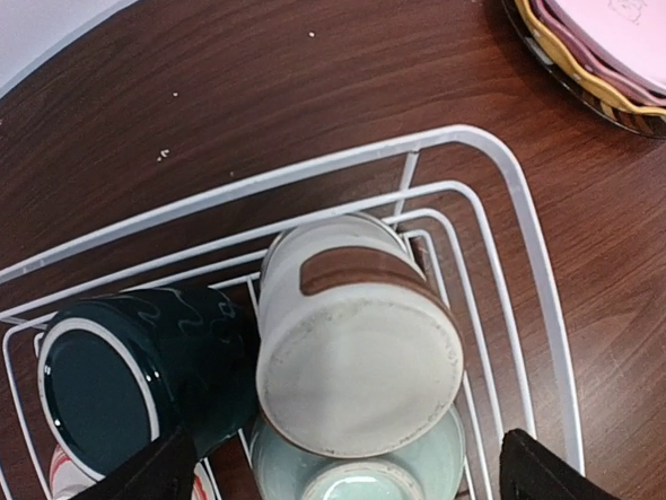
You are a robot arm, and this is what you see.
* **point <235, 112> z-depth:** 9.8 inches
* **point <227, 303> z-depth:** 7.7 inches
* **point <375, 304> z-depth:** 4.0 inches
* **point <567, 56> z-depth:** 8.0 inches
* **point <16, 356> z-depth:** 9.0 inches
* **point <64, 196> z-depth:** 9.7 inches
